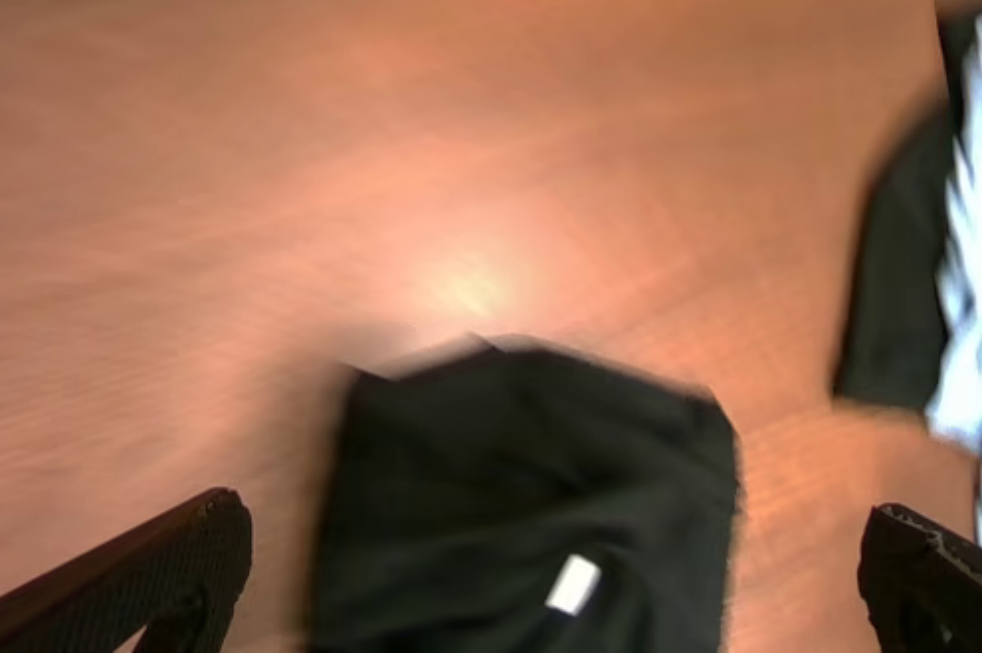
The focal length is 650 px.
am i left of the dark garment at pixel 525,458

No

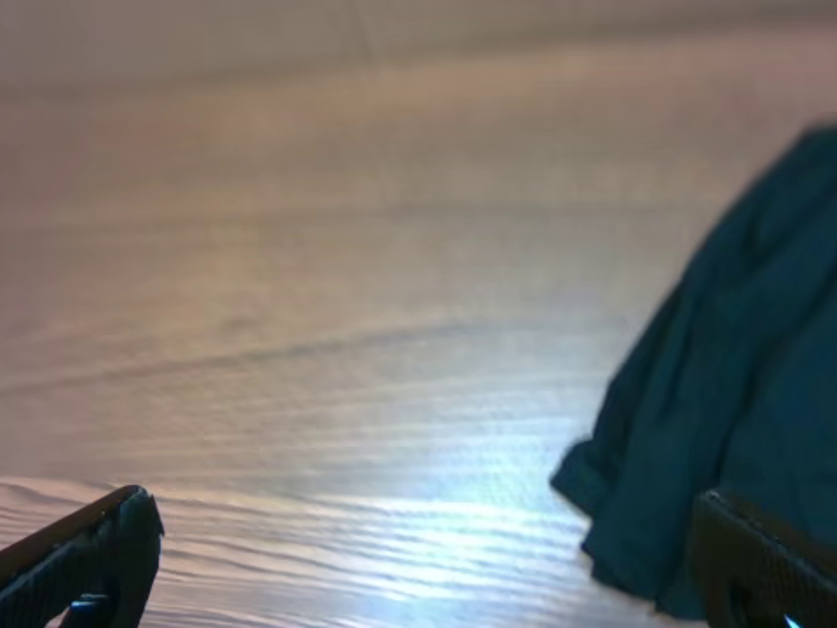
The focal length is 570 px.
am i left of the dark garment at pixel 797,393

Yes

